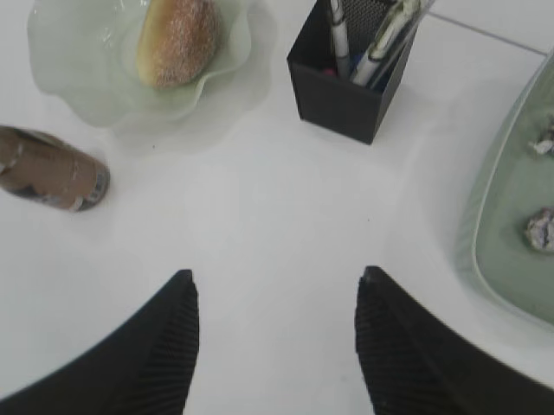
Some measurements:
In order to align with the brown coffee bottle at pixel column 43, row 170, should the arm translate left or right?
I'm going with left.
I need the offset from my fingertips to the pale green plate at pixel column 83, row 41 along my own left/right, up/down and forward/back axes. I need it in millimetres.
186 mm left, 32 mm up and 361 mm forward from the fingertips.
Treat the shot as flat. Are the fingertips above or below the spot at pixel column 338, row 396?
In the shot, the fingertips are above the spot at pixel column 338, row 396.
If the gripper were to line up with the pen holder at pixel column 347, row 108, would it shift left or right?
Looks like right.
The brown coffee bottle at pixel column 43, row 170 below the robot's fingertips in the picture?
No.
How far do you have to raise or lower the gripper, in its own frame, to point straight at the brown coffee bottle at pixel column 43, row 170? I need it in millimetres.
The gripper's vertical error to the brown coffee bottle at pixel column 43, row 170, expressed in its own frame, is 48 mm down.
